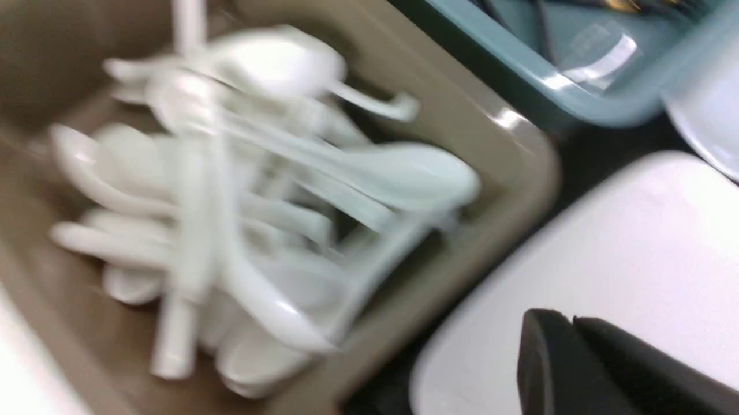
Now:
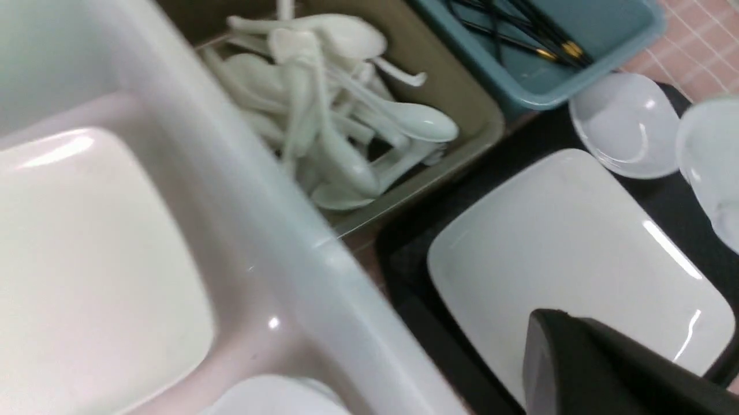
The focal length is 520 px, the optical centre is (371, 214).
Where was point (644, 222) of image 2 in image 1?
out of view
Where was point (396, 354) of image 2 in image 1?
out of view
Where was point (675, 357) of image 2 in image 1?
out of view
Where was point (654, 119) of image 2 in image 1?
out of view
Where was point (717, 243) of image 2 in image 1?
out of view
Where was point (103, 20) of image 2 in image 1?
out of view
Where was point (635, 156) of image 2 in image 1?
out of view
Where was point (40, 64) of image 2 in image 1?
out of view
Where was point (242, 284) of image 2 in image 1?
out of view
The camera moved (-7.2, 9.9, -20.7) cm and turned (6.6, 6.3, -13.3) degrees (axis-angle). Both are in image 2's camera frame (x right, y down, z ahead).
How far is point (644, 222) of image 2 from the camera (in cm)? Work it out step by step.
Match in image 1: out of view, so can't triangulate
Depth ≈ 53.5 cm
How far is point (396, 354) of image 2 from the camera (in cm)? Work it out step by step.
Match in image 1: out of view, so can't triangulate
Depth ≈ 31.5 cm
